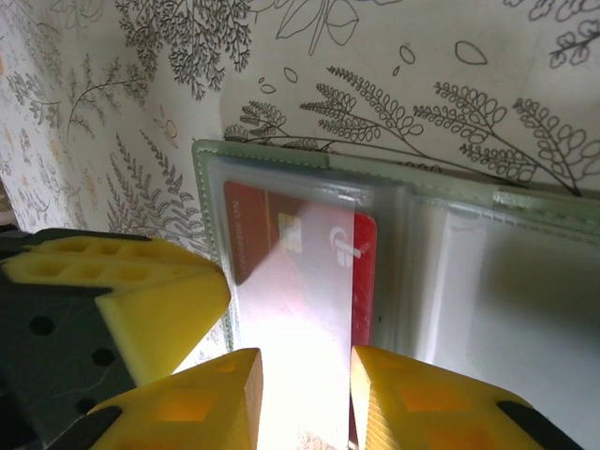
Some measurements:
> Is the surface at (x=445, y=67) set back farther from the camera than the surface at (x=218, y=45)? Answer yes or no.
No
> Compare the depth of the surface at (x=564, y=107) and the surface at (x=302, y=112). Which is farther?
The surface at (x=302, y=112)
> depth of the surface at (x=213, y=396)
6.8 centimeters
